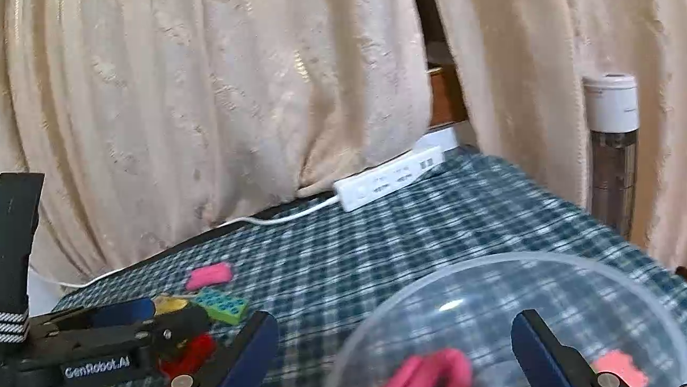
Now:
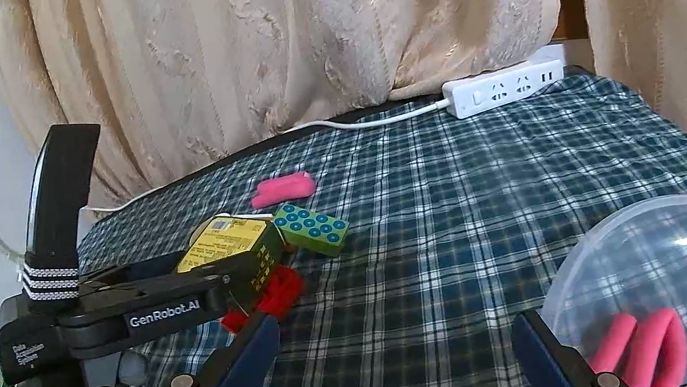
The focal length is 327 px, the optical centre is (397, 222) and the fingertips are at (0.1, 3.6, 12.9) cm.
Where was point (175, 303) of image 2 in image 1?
[106, 358]
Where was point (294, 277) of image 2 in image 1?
[209, 341]
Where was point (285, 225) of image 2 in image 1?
[202, 302]
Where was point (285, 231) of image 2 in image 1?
[203, 307]
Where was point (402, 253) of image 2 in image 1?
[279, 321]
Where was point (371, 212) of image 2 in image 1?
[267, 292]
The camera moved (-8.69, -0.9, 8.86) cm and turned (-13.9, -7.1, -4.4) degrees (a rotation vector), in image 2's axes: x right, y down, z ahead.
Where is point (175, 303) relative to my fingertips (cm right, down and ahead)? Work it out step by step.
Same point in image 1: (106, 358)
Lens distortion: too large to triangulate
Estimated depth ~ 11.5 cm
Right of the camera ~ -9.7 cm
Down from the camera ~ 3.5 cm
Offset = (right, down, depth) - fingertips = (-9.7, 3.5, 11.5) - (0.1, 3.6, 12.9) = (-9.8, -0.1, -1.4) cm
Between the fingers? no
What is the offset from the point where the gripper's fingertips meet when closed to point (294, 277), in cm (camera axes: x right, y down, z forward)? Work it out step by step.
Same point in image 1: (209, 341)
Lens distortion: too large to triangulate
Estimated depth ~ 22.4 cm
Right of the camera ~ -7.4 cm
Down from the camera ~ 3.9 cm
Offset = (right, down, depth) - fingertips = (-7.4, 3.9, 22.4) - (0.1, 3.6, 12.9) = (-7.5, 0.3, 9.5) cm
Between the fingers? no
